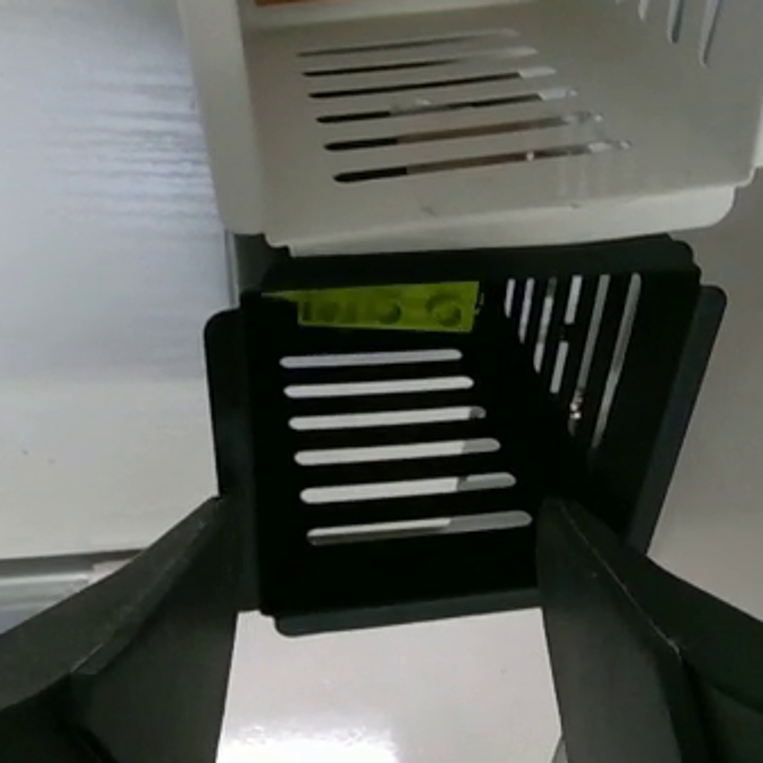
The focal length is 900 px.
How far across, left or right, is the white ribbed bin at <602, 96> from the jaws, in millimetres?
40 millimetres to the right.

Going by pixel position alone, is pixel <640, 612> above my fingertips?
No.

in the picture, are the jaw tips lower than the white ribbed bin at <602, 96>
Yes.

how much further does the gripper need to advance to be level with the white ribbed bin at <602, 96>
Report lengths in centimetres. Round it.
7 centimetres.

